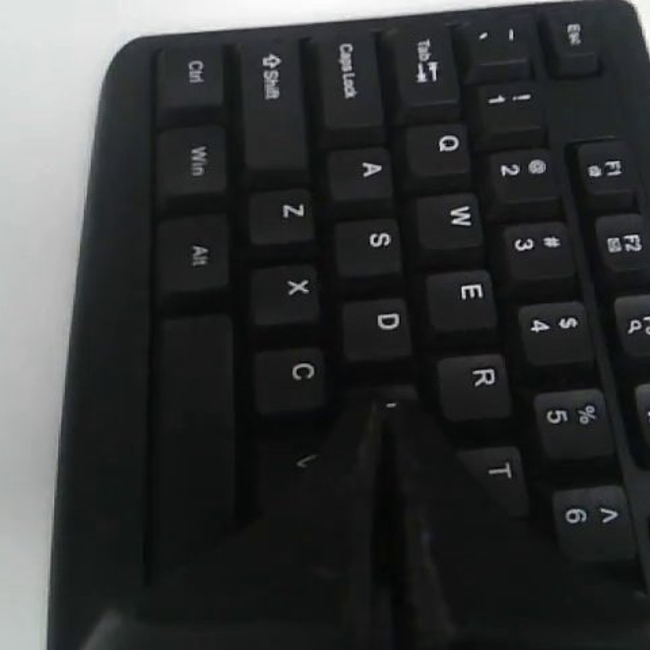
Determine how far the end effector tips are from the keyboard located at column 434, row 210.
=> 63 millimeters
